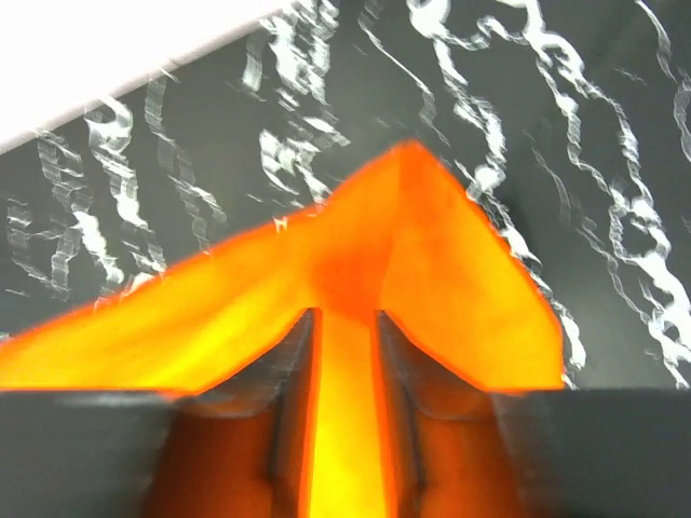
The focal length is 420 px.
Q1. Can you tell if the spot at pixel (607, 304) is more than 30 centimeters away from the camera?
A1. No

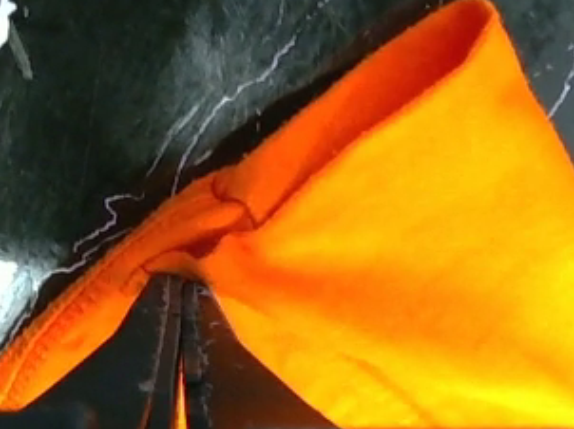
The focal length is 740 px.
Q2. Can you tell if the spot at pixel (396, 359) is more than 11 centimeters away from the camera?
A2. Yes

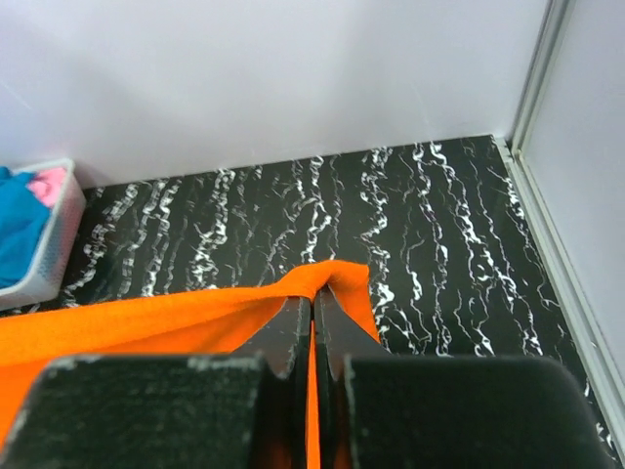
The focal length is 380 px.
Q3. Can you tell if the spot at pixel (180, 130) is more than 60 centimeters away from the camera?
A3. Yes

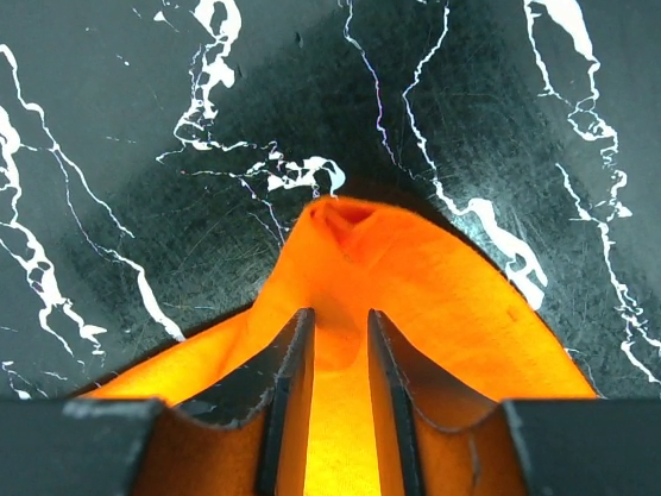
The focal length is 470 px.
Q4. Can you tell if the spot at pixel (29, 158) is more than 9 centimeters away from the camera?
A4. Yes

